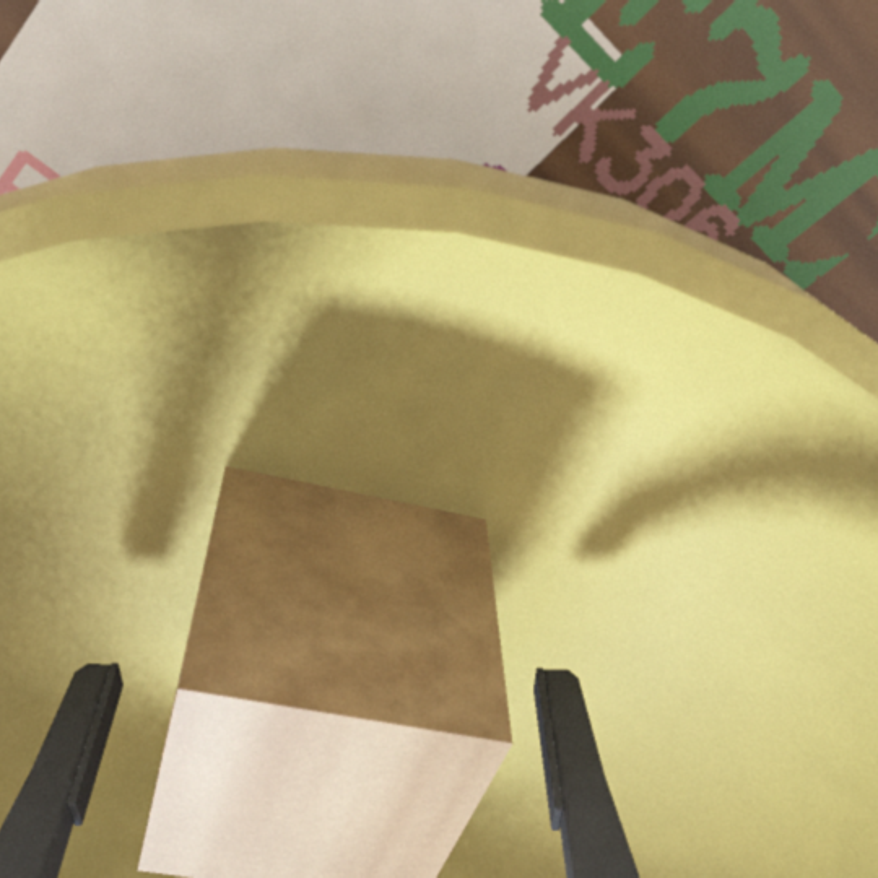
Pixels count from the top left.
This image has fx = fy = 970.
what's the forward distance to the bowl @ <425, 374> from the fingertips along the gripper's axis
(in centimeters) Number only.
1.2
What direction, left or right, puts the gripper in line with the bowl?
right
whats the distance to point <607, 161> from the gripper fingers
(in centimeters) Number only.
7.1
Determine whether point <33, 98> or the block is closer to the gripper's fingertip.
block
